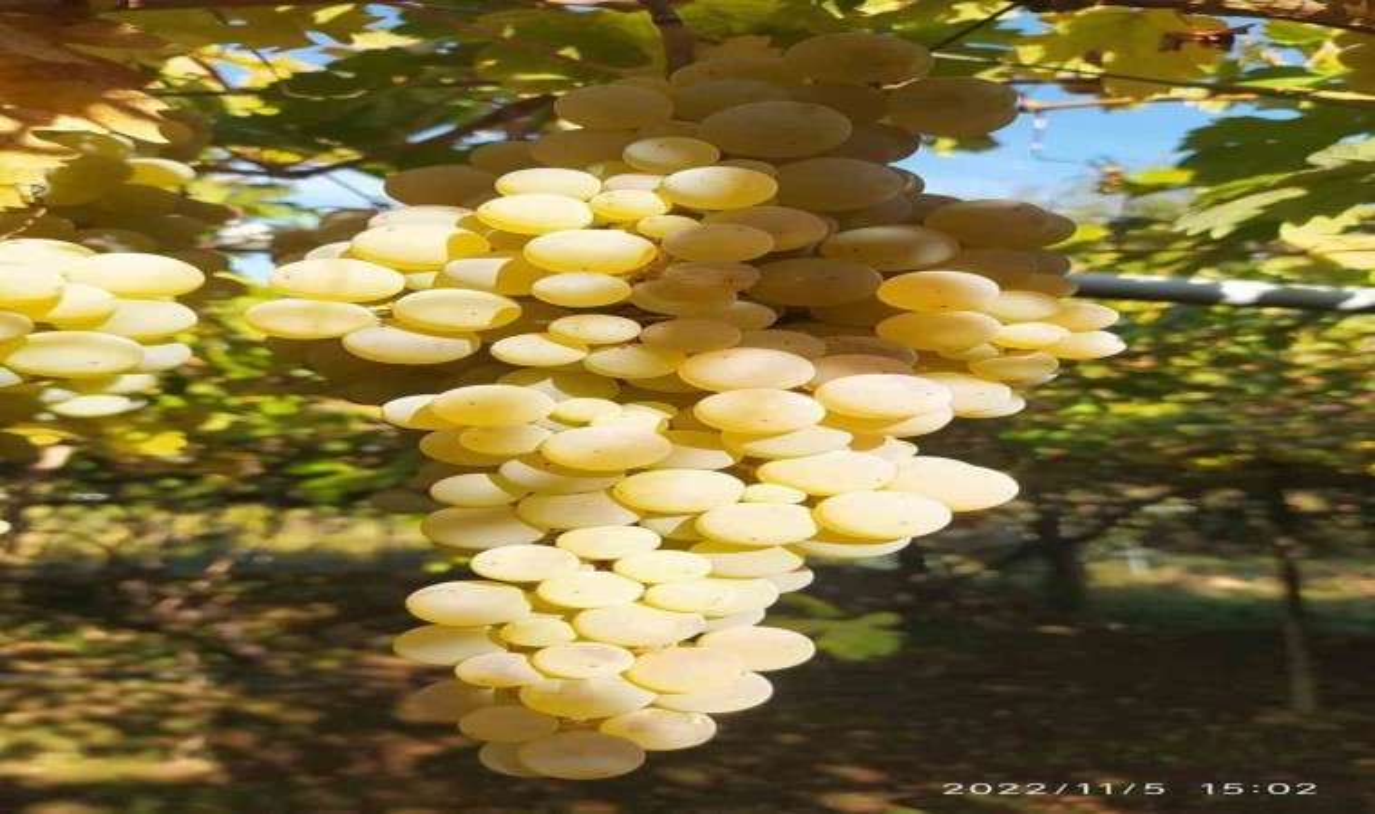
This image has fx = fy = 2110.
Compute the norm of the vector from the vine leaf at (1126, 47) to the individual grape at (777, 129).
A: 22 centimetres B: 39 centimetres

A

